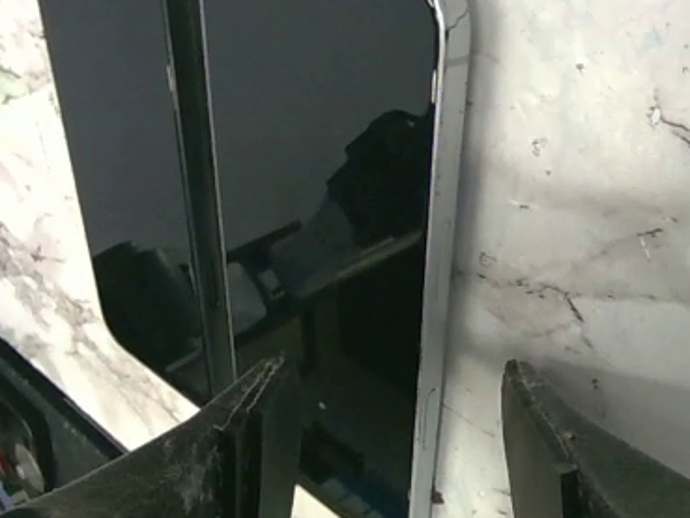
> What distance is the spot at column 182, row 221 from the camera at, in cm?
About 20.9cm.
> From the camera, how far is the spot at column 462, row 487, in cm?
About 17.2cm.
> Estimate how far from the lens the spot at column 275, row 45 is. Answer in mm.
About 154mm.
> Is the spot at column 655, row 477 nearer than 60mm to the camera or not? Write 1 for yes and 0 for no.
0
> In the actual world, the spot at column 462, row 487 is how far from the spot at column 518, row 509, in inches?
About 2.1in.
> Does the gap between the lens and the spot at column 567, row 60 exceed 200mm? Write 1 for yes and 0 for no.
0
